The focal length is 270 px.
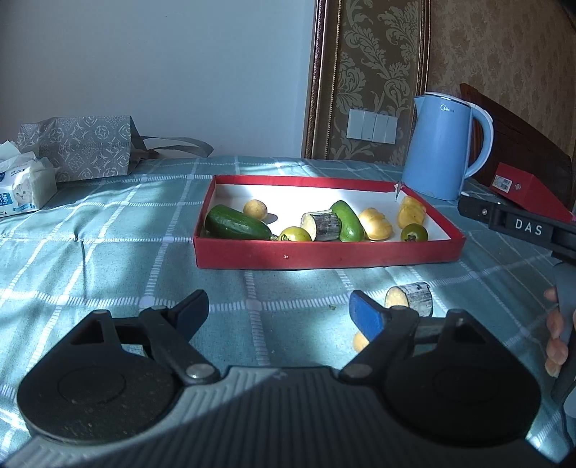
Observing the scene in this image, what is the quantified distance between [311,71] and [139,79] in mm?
481

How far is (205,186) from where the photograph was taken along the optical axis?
17.06 inches

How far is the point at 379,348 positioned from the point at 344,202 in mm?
270

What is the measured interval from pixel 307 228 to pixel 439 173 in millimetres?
394

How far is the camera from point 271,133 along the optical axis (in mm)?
728

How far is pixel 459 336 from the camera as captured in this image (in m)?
0.073

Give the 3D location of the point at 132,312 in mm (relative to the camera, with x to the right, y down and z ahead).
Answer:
(-115, 66, 180)

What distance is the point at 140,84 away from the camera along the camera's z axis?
602 mm

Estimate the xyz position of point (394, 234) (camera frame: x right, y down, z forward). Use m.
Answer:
(0.154, 0.008, 0.337)

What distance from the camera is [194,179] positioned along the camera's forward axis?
1.504 ft

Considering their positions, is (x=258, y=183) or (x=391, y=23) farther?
(x=391, y=23)

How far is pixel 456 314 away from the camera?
0.081m

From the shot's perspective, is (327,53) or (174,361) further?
(327,53)

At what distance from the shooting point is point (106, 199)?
36.3 centimetres

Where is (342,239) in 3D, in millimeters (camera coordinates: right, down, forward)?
(70, 12, 293)

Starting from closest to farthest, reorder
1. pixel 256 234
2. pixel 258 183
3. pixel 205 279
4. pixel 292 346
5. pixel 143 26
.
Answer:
pixel 292 346 → pixel 205 279 → pixel 256 234 → pixel 258 183 → pixel 143 26

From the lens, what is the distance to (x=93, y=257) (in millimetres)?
235

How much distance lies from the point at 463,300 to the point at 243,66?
2.357 ft

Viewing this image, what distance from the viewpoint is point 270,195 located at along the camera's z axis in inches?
15.73

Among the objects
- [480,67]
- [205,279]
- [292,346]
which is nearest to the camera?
[292,346]

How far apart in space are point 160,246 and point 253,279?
0.110 meters

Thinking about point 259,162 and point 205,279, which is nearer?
point 205,279

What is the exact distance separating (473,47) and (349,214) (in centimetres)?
110.3
